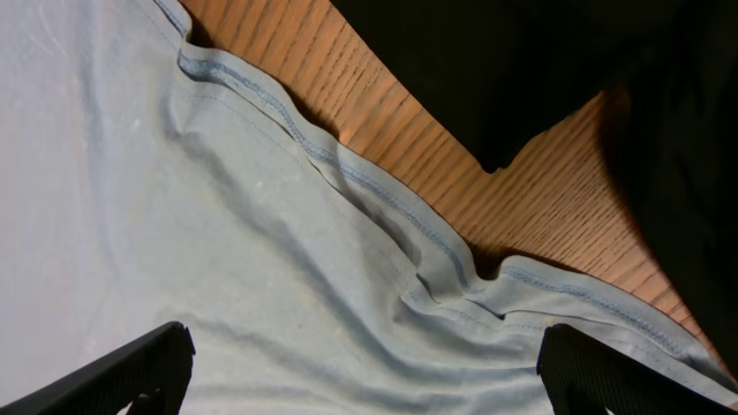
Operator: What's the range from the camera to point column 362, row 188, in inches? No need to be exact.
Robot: Estimated at 8 in.
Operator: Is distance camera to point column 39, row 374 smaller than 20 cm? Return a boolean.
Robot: False
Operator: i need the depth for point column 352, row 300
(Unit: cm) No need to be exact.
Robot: I'd say 24 cm.
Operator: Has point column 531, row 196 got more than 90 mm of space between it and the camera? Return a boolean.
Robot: True
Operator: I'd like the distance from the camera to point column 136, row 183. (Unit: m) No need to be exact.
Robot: Looks like 0.24 m.
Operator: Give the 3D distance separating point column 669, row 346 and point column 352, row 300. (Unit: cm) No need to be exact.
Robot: I get 18 cm.
